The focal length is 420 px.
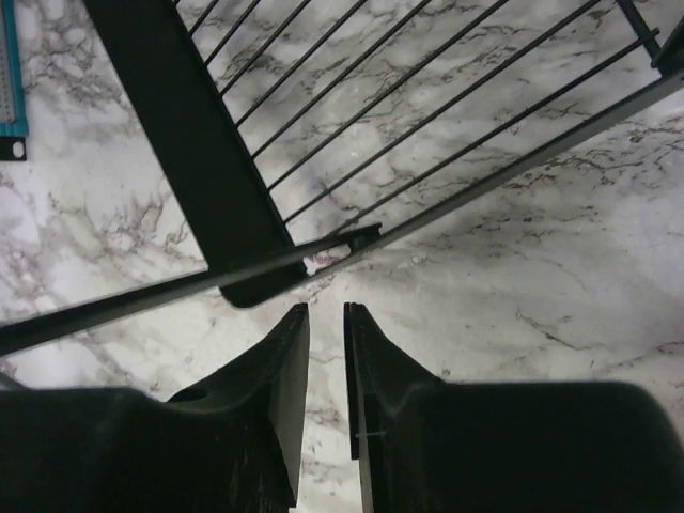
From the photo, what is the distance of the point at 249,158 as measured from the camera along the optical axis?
0.592 feet

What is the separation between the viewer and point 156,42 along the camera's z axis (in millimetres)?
176

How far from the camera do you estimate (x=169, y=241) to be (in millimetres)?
284

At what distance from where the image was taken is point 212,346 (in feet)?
0.931

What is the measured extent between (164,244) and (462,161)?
209 mm

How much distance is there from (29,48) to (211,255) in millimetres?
292

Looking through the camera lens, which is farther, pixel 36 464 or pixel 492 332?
pixel 492 332

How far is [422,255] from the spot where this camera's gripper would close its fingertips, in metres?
0.065

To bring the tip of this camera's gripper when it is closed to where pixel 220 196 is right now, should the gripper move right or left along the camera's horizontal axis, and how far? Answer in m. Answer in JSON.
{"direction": "left", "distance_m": 0.046}

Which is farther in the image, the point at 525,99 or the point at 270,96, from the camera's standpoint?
the point at 270,96

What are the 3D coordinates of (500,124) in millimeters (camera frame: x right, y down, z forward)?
(62, -54, 166)

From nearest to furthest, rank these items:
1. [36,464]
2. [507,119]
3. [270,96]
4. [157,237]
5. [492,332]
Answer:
1. [36,464]
2. [507,119]
3. [492,332]
4. [270,96]
5. [157,237]

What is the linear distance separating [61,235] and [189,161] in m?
0.257

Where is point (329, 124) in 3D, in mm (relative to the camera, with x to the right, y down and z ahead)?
(-8, -66, 204)

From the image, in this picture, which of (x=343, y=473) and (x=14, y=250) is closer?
(x=343, y=473)

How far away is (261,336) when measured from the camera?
25.8 centimetres

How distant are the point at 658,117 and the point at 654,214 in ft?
0.108

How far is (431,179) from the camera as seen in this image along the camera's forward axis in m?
0.184

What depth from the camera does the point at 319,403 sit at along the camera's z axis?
0.805 feet

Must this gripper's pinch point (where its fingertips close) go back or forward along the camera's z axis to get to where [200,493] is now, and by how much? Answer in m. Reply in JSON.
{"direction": "back", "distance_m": 0.095}

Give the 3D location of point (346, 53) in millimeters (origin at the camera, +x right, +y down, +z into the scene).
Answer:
(1, -95, 192)

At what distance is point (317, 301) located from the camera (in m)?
0.230

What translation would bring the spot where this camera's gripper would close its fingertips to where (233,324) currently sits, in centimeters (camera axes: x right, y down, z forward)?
(-6.6, 2.2, 11.9)

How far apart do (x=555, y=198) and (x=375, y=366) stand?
11.4 cm

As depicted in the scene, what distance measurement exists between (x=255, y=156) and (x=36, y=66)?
0.763 feet

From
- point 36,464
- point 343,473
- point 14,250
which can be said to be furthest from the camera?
point 14,250

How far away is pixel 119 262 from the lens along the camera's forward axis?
12.59 inches
